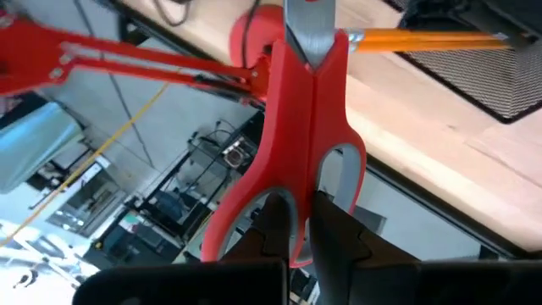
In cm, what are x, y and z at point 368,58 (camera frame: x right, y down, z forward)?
(11.2, -11.3, 31.8)

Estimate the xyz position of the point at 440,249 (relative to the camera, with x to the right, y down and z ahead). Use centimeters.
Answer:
(129.6, 72.8, 209.8)

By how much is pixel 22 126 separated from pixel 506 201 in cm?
625.7

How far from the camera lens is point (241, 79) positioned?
318 mm

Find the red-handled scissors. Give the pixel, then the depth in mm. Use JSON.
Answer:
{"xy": [298, 127], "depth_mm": 89}

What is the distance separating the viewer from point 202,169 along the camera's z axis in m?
3.043

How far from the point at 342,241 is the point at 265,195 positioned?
0.033m

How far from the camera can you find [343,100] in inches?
3.88

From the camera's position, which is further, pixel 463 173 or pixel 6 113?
pixel 6 113

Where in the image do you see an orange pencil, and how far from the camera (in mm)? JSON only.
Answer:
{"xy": [428, 39], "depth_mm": 171}

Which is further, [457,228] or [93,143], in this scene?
[93,143]

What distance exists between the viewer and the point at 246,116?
2127 mm

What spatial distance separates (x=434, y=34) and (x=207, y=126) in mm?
2556

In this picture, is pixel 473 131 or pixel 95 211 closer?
pixel 473 131

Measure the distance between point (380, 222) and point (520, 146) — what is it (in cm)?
216.4

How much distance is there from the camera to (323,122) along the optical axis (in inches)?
3.78

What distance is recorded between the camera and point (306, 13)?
78 mm

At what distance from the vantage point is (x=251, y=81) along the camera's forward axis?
0.322m

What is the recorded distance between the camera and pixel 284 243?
6.6 cm
